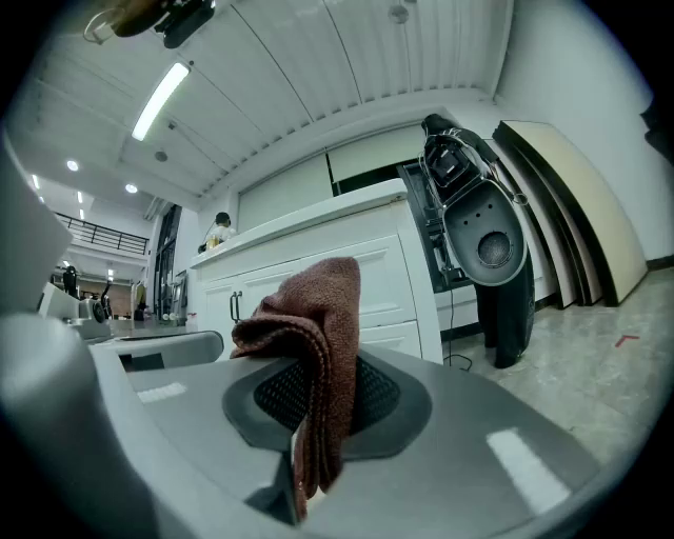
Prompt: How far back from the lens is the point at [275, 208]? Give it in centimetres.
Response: Maybe 211.9 centimetres.

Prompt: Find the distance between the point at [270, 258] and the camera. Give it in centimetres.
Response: Roughly 51.6 centimetres from the viewpoint.

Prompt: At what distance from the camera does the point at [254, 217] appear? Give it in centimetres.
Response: The depth is 225.5 centimetres.

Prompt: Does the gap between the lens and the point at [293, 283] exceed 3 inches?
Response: Yes.

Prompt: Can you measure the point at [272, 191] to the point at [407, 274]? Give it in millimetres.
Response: I'd say 2467 millimetres.

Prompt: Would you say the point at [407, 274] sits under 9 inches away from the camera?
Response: No.

